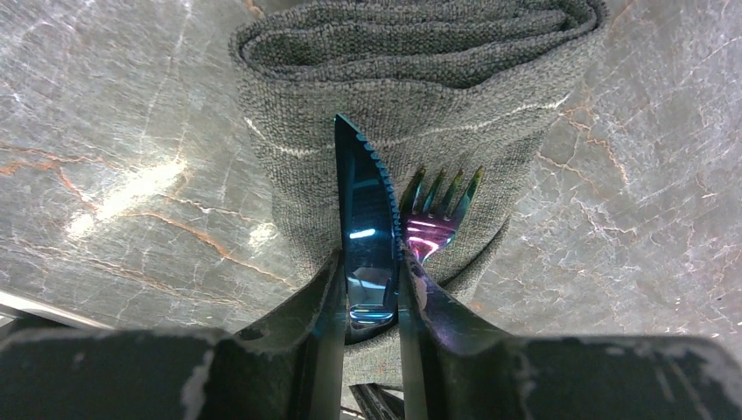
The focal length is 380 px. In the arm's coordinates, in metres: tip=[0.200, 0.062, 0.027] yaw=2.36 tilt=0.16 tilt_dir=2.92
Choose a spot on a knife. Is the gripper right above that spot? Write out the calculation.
Knife: pixel (369, 210)
Spot straight below the gripper: (365, 219)
Error right in the picture ≈ -0.002 m
Error up in the picture ≈ 0.035 m
Picture right, in the arm's axes = (cos(yaw), sin(yaw)) = (cos(2.36), sin(2.36)) = (-0.710, 0.704)
Picture up, in the arm's axes = (-sin(yaw), cos(yaw)) = (-0.704, -0.710)
Move = error right × picture right + error up × picture up = -0.002 × (-0.710, 0.704) + 0.035 × (-0.704, -0.710) = (-0.023, -0.026) m
Goal = tip + move = (0.200, 0.062) + (-0.023, -0.026) = (0.177, 0.036) m
Distance to move = √((-0.023)² + (-0.026)²) = 0.035 m
Lined up (within 0.02 m)? 0.035 ≥ 0.02, so no
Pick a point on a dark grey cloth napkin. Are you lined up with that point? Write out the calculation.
Dark grey cloth napkin: pixel (451, 74)
Spot straight below the gripper: (365, 219)
Error right in the picture ≈ 0.017 m
Error up in the picture ≈ 0.081 m
Picture right, in the arm's axes = (cos(yaw), sin(yaw)) = (cos(2.36), sin(2.36)) = (-0.710, 0.704)
Picture up, in the arm's axes = (-sin(yaw), cos(yaw)) = (-0.704, -0.710)
Move = error right × picture right + error up × picture up = 0.017 × (-0.710, 0.704) + 0.081 × (-0.704, -0.710) = (-0.069, -0.046) m
Goal = tip + move = (0.200, 0.062) + (-0.069, -0.046) = (0.131, 0.016) m
Distance to move = √((-0.069)² + (-0.046)²) = 0.083 m
Lined up (within 0.02 m)? 0.083 ≥ 0.02, so no
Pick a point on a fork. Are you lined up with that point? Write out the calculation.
Fork: pixel (431, 223)
Spot straight below the gripper: (365, 219)
Error right in the picture ≈ 0.021 m
Error up in the picture ≈ 0.020 m
Picture right, in the arm's axes = (cos(yaw), sin(yaw)) = (cos(2.36), sin(2.36)) = (-0.710, 0.704)
Picture up, in the arm's axes = (-sin(yaw), cos(yaw)) = (-0.704, -0.710)
Move = error right × picture right + error up × picture up = 0.021 × (-0.710, 0.704) + 0.020 × (-0.704, -0.710) = (-0.029, 0.001) m
Goal = tip + move = (0.200, 0.062) + (-0.029, 0.001) = (0.171, 0.063) m
Distance to move = √((-0.029)² + 0.001²) = 0.029 m
Lined up (within 0.02 m)? 0.029 ≥ 0.02, so no
